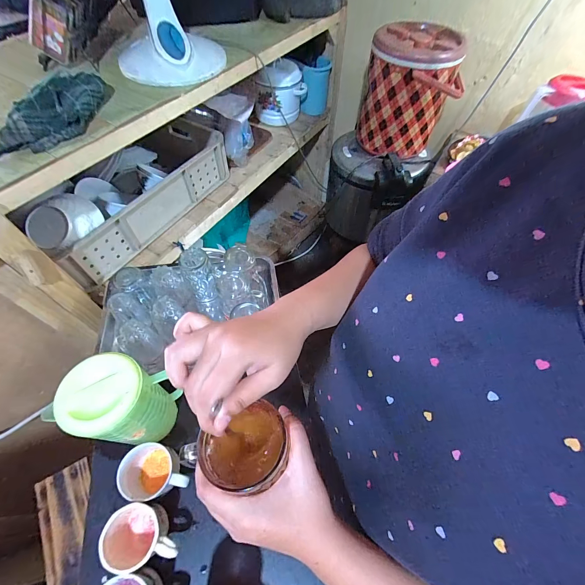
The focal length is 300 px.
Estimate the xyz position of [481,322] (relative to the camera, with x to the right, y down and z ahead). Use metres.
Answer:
(0.128, 0.021, 0.201)

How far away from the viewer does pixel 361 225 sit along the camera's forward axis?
1321mm

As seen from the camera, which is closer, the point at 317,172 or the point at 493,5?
the point at 493,5

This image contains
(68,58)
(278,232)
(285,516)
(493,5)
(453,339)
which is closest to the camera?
(453,339)

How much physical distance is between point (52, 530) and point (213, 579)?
1.180 feet

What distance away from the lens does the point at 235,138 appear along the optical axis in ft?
3.283

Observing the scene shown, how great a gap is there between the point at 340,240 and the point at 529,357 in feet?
4.099

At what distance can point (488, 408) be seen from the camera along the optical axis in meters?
0.192

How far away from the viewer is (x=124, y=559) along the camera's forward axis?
43.6 centimetres

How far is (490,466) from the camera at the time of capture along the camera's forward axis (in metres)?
0.183

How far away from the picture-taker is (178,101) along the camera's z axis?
2.114 ft

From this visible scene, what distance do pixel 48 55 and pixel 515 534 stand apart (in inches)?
41.00

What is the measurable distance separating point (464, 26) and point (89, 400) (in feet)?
4.695

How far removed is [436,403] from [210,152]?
88.4 cm

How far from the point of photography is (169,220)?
858 millimetres

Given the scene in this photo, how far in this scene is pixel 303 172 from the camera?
163.2 centimetres

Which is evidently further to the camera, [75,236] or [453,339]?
[75,236]

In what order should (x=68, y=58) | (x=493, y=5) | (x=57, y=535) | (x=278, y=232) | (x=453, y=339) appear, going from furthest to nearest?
(x=278, y=232), (x=493, y=5), (x=68, y=58), (x=57, y=535), (x=453, y=339)

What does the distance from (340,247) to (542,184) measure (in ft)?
4.076

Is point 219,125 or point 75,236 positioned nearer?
point 75,236

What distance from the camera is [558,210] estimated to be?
18.0 cm

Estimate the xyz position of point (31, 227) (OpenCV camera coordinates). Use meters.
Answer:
(-0.592, -0.147, 0.670)

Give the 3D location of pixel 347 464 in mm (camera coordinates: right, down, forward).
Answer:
(61, 191, 327)
